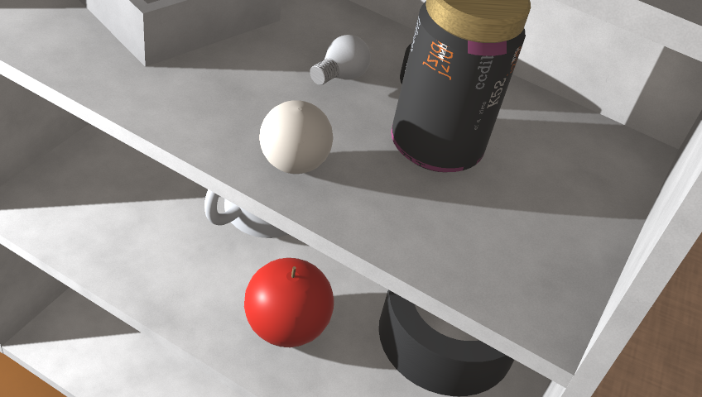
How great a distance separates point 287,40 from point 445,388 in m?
0.284

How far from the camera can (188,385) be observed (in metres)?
0.824

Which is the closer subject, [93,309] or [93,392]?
[93,392]

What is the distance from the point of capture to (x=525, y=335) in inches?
16.85

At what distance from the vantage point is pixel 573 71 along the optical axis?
56.5 cm

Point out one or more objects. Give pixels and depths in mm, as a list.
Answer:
- bulb (343,60): 536 mm
- ball (295,136): 456 mm

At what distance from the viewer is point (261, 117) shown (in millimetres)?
518

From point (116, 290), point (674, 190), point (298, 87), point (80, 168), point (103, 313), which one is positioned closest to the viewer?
point (674, 190)

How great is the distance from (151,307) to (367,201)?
0.249 meters

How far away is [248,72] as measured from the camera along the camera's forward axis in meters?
0.549

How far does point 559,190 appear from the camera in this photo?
1.676 ft

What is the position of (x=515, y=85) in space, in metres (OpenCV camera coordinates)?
(0.117, -0.080, 0.582)

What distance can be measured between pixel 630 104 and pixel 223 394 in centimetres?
49.0

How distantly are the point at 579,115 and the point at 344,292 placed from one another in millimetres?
242

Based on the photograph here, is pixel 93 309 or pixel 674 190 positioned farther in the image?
pixel 93 309

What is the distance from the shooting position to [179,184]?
2.432 feet

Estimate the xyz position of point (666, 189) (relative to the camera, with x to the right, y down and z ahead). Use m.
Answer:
(0.177, -0.005, 0.458)

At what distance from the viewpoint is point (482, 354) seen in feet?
1.969
